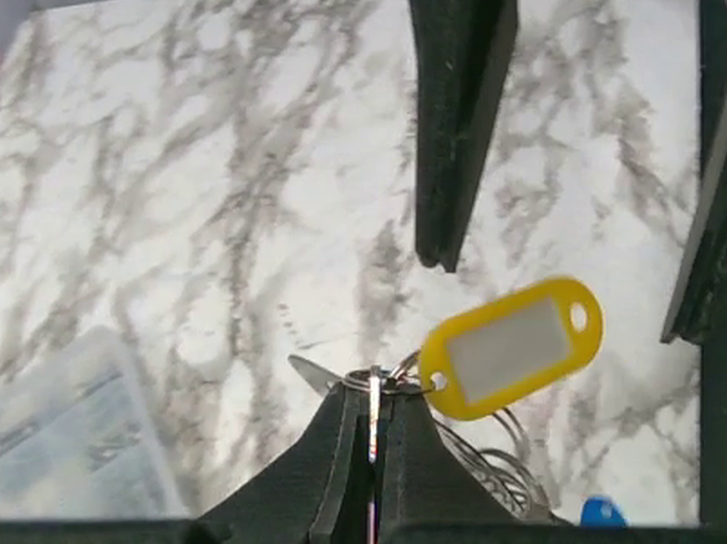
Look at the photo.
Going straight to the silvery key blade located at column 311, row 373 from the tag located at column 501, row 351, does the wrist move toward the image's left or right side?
left
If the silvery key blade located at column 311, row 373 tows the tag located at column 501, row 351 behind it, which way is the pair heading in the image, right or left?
left
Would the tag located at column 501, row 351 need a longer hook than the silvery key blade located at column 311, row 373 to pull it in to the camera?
no
